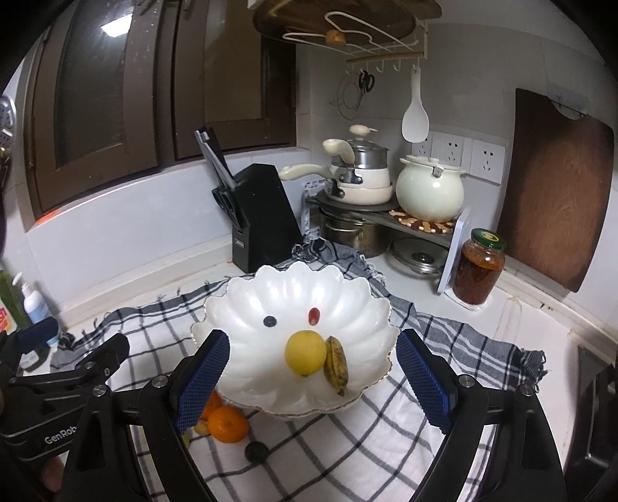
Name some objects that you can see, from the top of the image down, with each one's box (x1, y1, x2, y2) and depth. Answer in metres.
black knife block: [229, 163, 303, 273]; 0.504 m
glass jar: [453, 228, 506, 305]; 0.375 m
checkered cloth: [52, 239, 543, 502]; 0.213 m
white scalloped bowl: [191, 262, 399, 419]; 0.398 m
red date: [308, 307, 320, 326]; 0.390 m
yellow round fruit: [285, 330, 326, 377]; 0.286 m
brown spotted banana: [324, 336, 348, 397]; 0.277 m
orange fruit: [200, 390, 222, 421]; 0.240 m
orange fruit: [207, 406, 249, 443]; 0.210 m
dark round fruit: [244, 441, 270, 464]; 0.197 m

